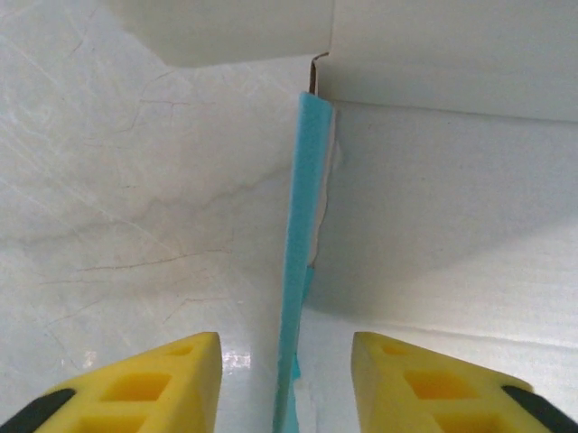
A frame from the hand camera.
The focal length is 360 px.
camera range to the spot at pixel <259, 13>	10 cm.
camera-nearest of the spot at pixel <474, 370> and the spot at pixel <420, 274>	The spot at pixel <474, 370>.
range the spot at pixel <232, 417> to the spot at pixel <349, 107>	11 cm.
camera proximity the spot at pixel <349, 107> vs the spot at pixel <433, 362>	The spot at pixel <433, 362>.
